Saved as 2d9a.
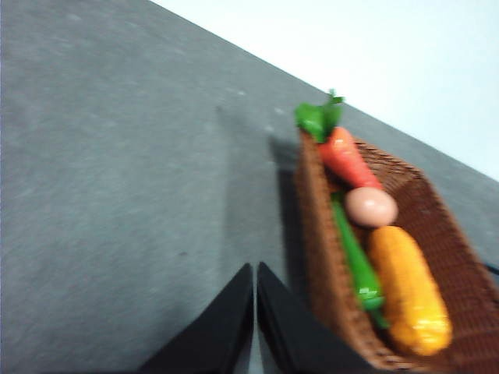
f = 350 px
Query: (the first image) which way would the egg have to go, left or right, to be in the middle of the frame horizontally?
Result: Left
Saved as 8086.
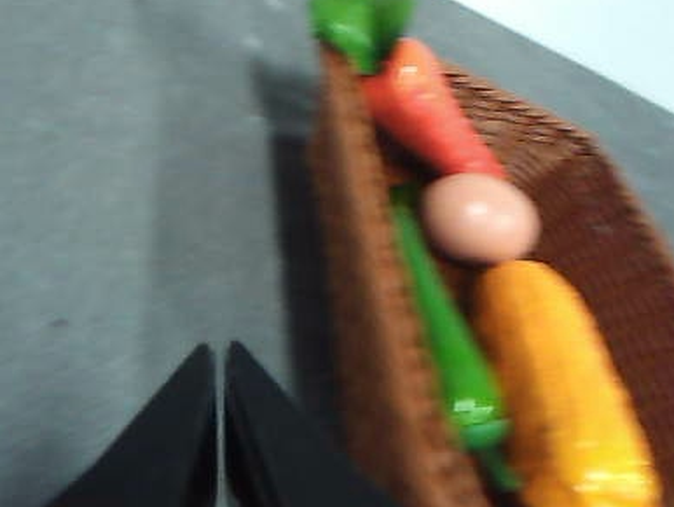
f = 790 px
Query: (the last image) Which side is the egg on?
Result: Right
